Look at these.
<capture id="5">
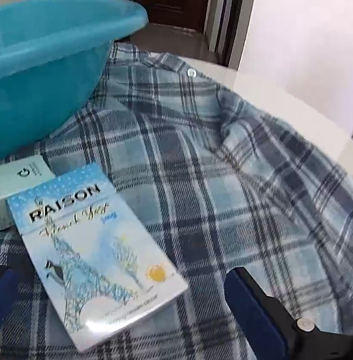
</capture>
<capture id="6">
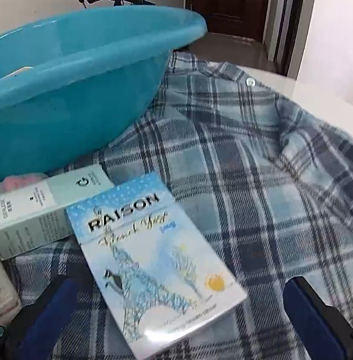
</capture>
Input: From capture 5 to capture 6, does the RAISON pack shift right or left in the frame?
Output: right
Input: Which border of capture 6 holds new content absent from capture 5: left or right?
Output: left
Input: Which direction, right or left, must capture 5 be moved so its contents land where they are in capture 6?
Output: right
